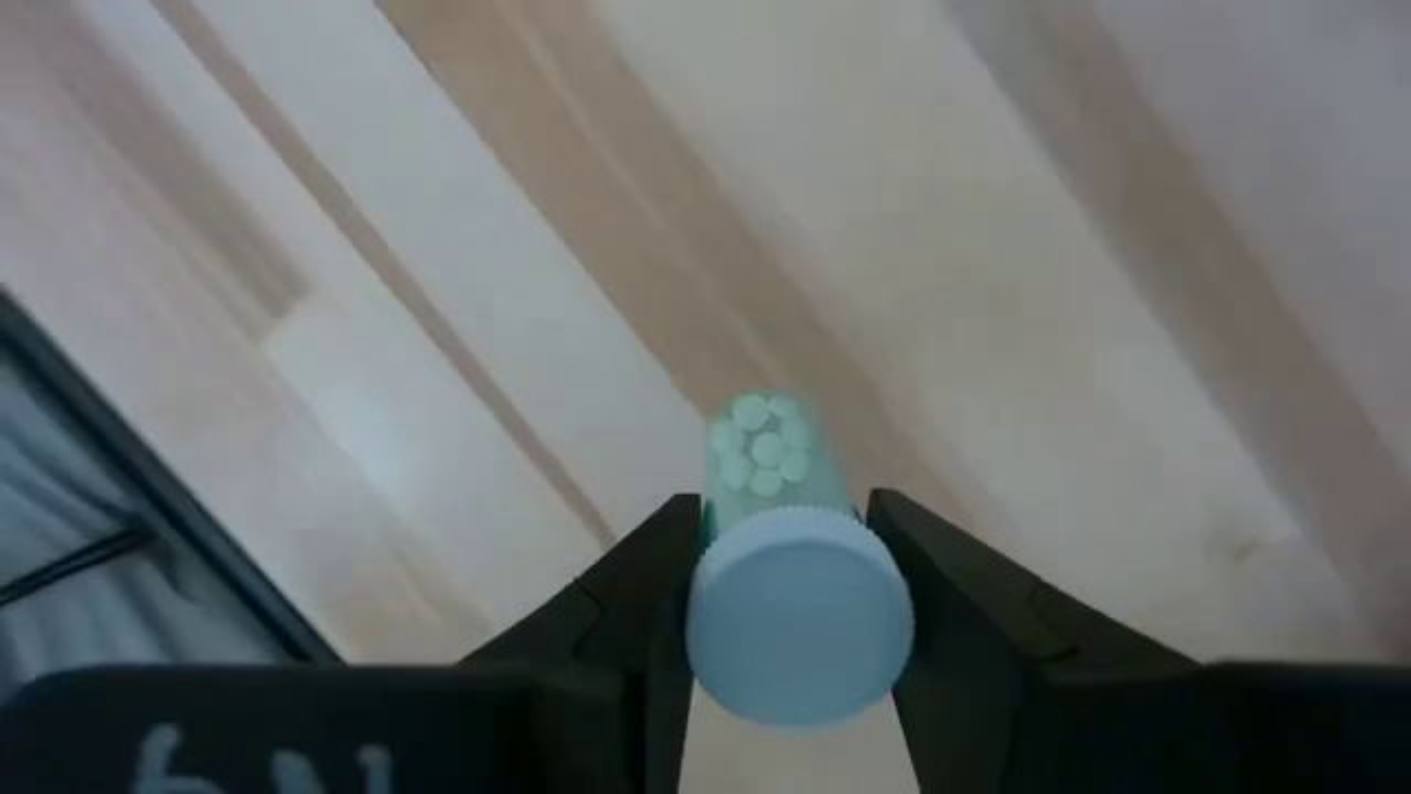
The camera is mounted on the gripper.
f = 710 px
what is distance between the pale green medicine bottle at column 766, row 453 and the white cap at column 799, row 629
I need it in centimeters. 2.8 centimeters
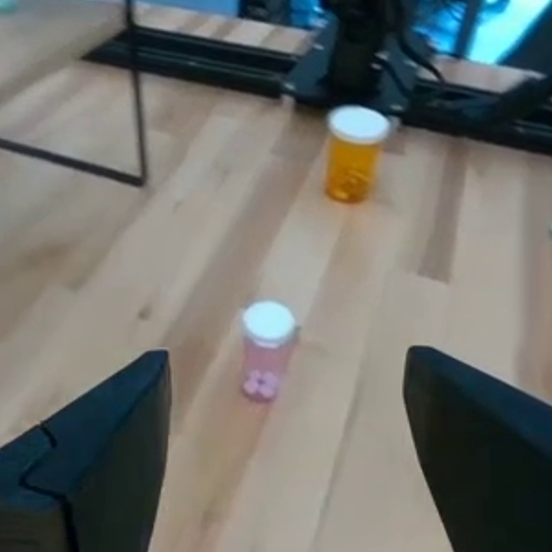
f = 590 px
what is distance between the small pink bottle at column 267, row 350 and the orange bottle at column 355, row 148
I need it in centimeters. 21.2 centimeters
